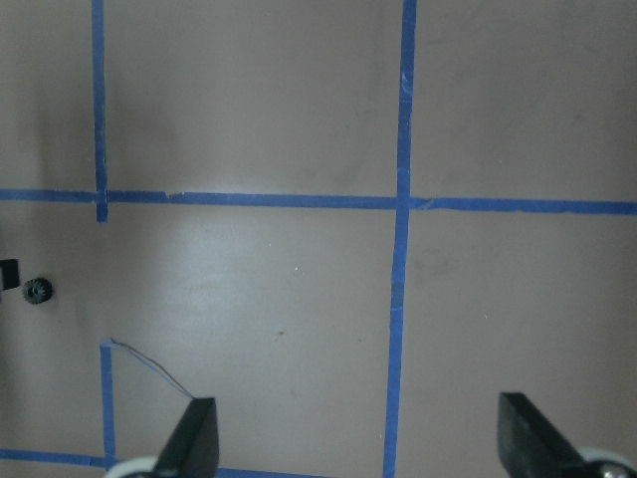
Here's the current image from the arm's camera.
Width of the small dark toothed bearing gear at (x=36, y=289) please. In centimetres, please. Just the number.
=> 3
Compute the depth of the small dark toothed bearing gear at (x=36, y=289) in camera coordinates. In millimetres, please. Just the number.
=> 397
